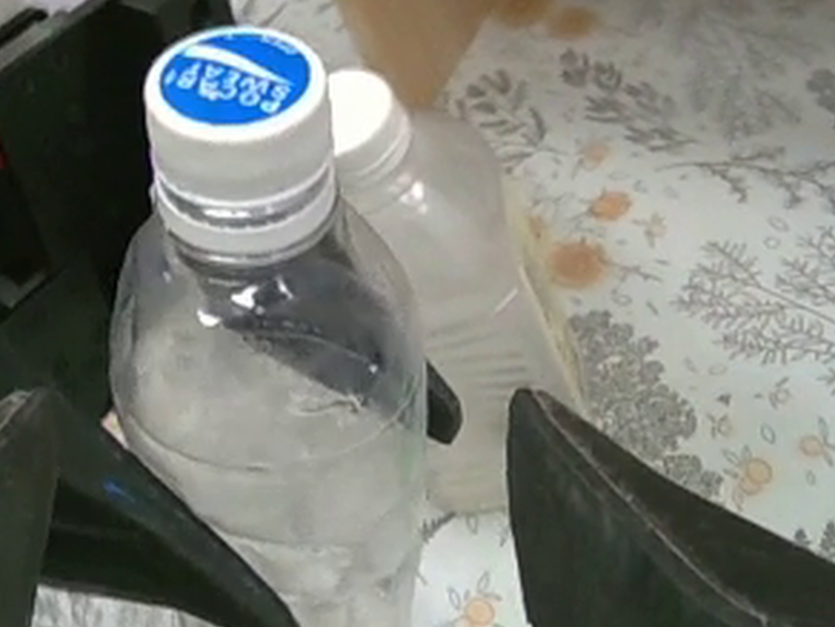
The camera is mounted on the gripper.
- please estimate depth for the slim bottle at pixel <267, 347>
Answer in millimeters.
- The slim bottle at pixel <267, 347> is at a depth of 198 mm.
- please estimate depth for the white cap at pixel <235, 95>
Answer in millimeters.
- The white cap at pixel <235, 95> is at a depth of 175 mm.
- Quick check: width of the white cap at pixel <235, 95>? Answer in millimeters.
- To grasp the white cap at pixel <235, 95>, the gripper must open about 28 mm.
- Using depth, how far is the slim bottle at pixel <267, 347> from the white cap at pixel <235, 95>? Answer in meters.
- The distance separating the slim bottle at pixel <267, 347> and the white cap at pixel <235, 95> is roughly 0.047 m.
